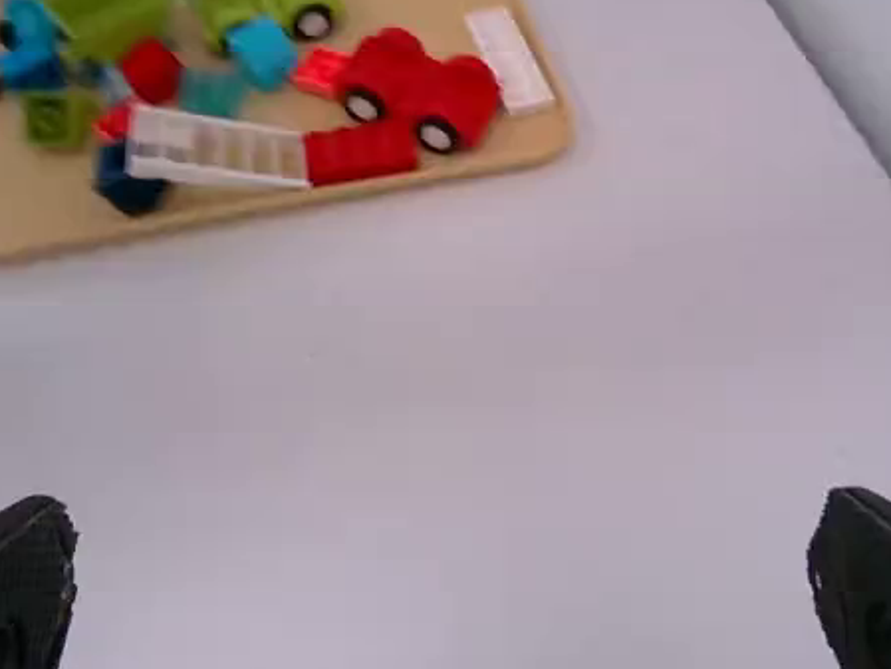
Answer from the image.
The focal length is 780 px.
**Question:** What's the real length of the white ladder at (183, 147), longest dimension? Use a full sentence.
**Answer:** Lengthwise, the white ladder at (183, 147) comes in at around 9.7 centimetres.

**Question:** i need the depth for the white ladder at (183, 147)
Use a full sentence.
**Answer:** The depth of the white ladder at (183, 147) is 44.0 centimetres.

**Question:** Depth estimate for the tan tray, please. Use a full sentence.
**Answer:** The range from the camera to the tan tray is 45.5 centimetres.

